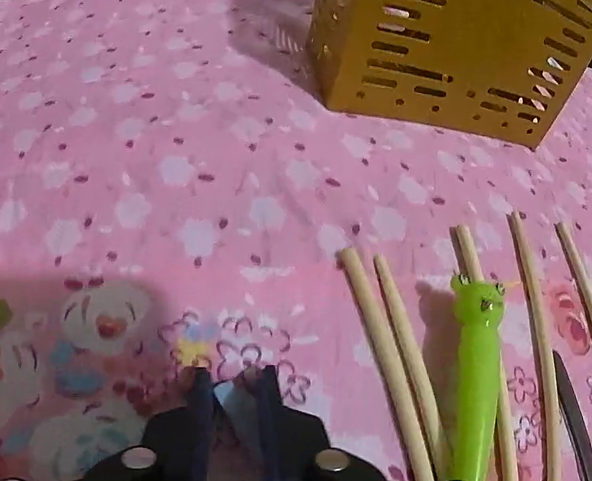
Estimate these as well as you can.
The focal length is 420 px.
**Along the viewing direction, how far away is the green-handled fork near (x=476, y=388)?**
Roughly 4.9 in from the viewpoint.

**Along the viewing direction, how far away is the pale blue handle near (x=234, y=399)?**
Roughly 4.7 in from the viewpoint.

**Along the viewing direction, how far away is the pink floral tablecloth near (x=73, y=153)?**
Roughly 6.4 in from the viewpoint.

**Along the viewing direction, how far away is the yellow slotted holder near (x=456, y=5)?**
Roughly 6.5 in from the viewpoint.

**Along the viewing direction, how far away is the spot at (x=293, y=433)?**
Roughly 3.3 in from the viewpoint.

**Along the viewing direction, how far away is the spot at (x=476, y=279)?**
Roughly 6.4 in from the viewpoint.

**What's the range from the camera to the spot at (x=405, y=435)?**
Somewhere near 4.8 in.

**Which of these is closer to the viewer: the spot at (x=392, y=436) or the spot at (x=99, y=76)?**
Closer: the spot at (x=392, y=436)

